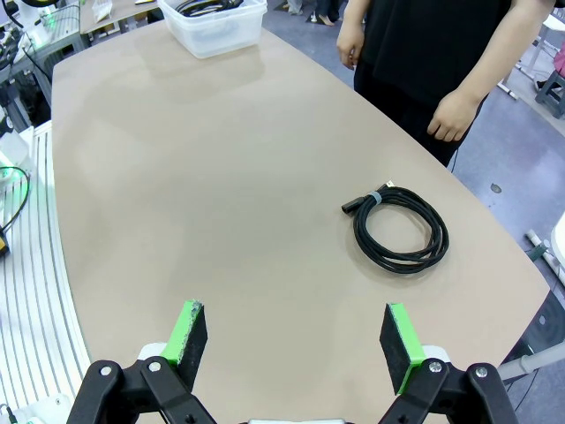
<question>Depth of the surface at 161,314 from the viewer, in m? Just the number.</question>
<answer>0.35</answer>
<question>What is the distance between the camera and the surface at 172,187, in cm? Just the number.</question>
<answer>46</answer>
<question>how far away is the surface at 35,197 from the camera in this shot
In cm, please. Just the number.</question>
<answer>63</answer>
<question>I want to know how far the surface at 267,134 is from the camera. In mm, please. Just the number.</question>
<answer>525</answer>
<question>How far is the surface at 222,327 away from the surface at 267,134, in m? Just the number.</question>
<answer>0.32</answer>
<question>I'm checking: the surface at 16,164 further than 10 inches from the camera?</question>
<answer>yep</answer>
